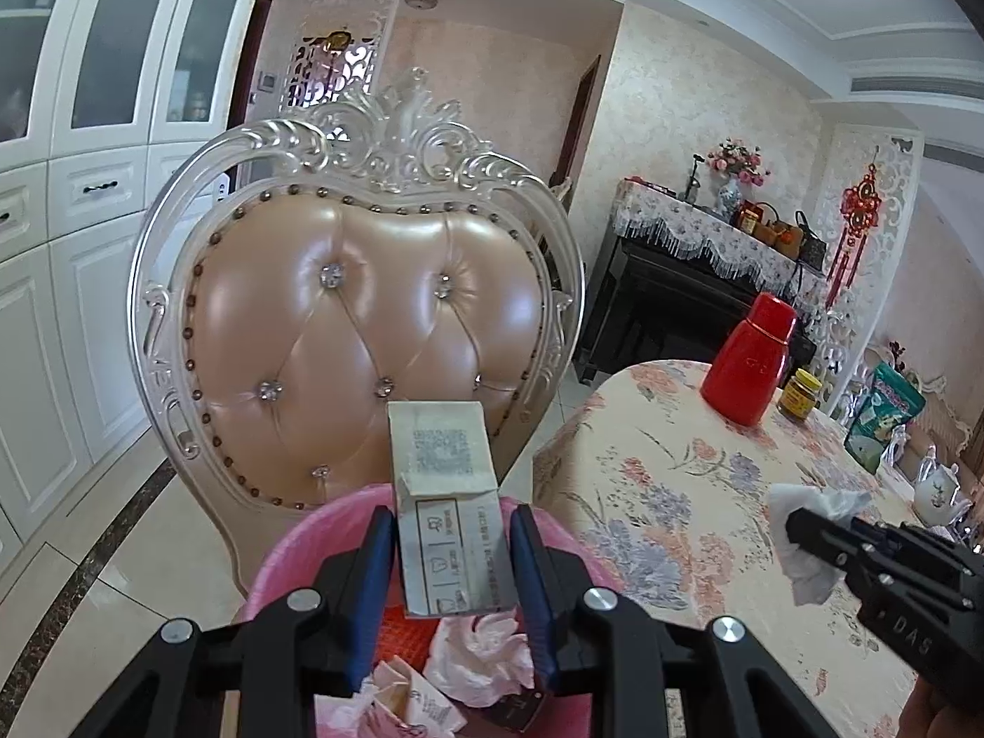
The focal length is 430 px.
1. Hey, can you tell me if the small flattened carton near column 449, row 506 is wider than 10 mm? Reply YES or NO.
YES
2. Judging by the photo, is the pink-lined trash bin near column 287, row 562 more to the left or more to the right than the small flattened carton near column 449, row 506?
left
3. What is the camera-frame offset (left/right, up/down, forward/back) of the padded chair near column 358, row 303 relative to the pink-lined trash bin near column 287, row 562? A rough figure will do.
9 mm right / 202 mm up / 168 mm forward
